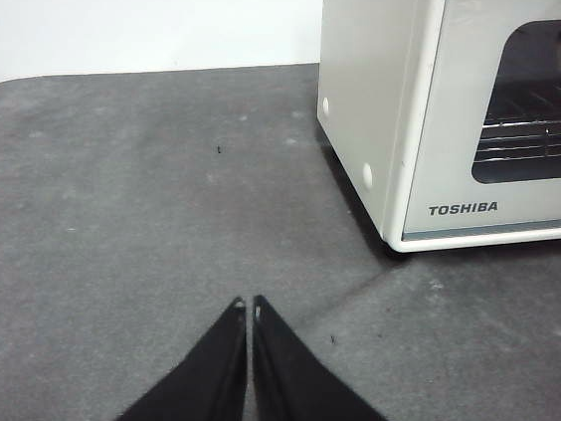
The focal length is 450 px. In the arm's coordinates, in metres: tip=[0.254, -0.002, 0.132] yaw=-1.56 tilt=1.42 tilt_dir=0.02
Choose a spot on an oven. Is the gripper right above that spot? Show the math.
Oven: at (372, 93)
Going straight down, the gripper lands: below the image
Error right in the image ≈ 0.077 m
Error up in the image ≈ 0.172 m
Image right, in the arm's axes = (cos(yaw), sin(yaw)) = (cos(-1.56), sin(-1.56)) = (0.011, -1.000)
Image up, in the arm's axes = (-sin(yaw), cos(yaw)) = (1.000, 0.011)
Move = error right × image right + error up × image up = 0.077 × (0.011, -1.000) + 0.172 × (1.000, 0.011) = (0.173, -0.075) m
Goal = tip + move = (0.254, -0.002) + (0.173, -0.075) = (0.427, -0.077) m
Length of the move = √(0.173² + (-0.075)²) = 0.189 m
Lined up (within 0.02 m)? 0.189 ≥ 0.02, so no
